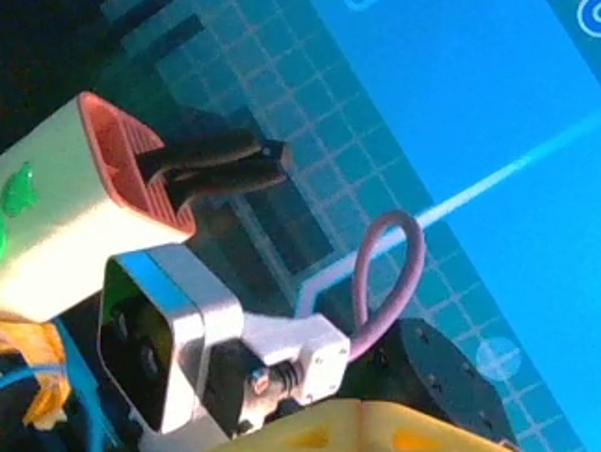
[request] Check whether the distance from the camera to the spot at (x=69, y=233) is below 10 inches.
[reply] No.
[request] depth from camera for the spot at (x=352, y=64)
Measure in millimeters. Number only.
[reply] 706
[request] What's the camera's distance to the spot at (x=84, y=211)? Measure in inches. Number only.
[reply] 23.8
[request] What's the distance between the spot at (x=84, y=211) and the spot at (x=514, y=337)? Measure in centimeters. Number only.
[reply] 41.4
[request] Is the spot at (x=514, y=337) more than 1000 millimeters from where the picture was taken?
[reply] No.
